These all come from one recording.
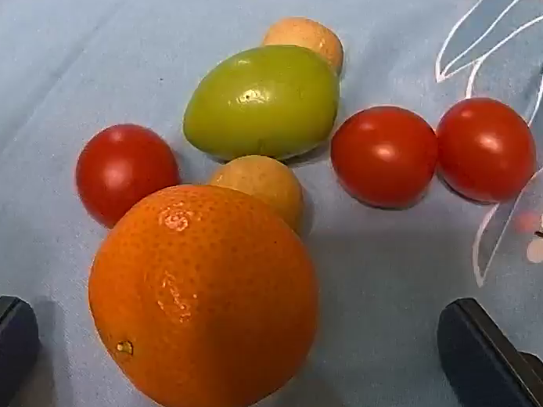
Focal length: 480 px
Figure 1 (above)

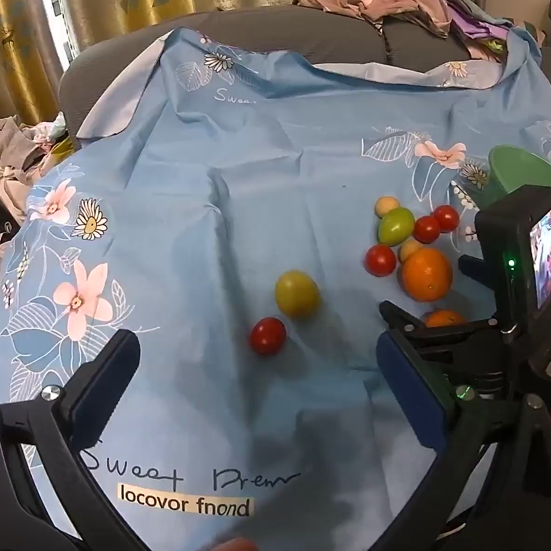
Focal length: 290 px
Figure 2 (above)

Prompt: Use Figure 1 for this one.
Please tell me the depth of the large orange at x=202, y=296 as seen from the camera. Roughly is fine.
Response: 3 inches.

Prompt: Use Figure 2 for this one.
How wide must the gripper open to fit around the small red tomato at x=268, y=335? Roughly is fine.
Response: 1 inch.

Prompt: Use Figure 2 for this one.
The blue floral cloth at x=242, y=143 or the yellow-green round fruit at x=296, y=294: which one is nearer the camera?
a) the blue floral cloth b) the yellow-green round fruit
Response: b

